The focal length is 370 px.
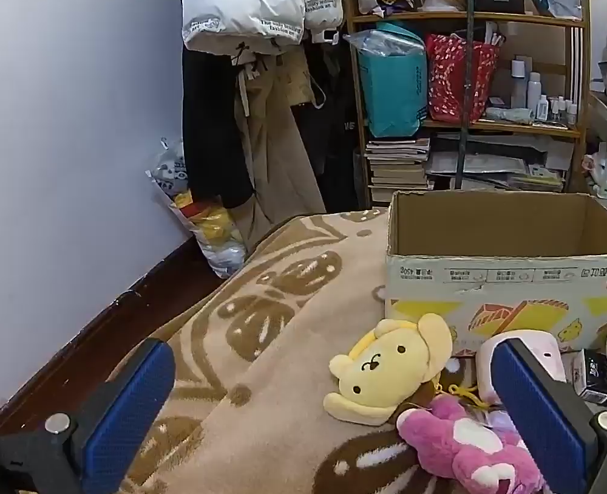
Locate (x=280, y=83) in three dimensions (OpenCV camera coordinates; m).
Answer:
(-0.073, -0.476, 1.025)

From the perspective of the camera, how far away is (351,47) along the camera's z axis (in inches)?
37.25

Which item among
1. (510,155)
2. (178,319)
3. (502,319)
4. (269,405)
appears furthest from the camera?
(510,155)

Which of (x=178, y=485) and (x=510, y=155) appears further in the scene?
(x=510, y=155)

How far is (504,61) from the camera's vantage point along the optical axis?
942mm

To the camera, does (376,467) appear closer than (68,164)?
Yes

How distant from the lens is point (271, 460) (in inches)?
10.76

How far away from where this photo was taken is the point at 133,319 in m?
1.154

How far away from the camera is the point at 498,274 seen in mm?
266

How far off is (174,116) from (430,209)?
1.026 meters

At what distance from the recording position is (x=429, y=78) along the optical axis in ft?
3.058

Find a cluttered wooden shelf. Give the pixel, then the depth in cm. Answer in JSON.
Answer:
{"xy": [473, 81], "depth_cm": 86.6}

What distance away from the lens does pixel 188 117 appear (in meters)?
0.993

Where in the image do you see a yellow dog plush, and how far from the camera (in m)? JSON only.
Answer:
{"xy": [388, 366], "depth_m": 0.274}

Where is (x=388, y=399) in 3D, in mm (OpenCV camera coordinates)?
(64, 119, 270)

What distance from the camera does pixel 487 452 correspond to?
20.6cm

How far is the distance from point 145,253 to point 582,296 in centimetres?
121.6

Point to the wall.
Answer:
(5, 111)

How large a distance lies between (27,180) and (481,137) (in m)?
1.308

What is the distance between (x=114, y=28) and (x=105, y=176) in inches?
18.10

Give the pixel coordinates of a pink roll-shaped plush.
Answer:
(539, 354)

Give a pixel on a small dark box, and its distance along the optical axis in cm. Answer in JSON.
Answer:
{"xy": [597, 375], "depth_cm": 23.9}

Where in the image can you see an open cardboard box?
(515,257)
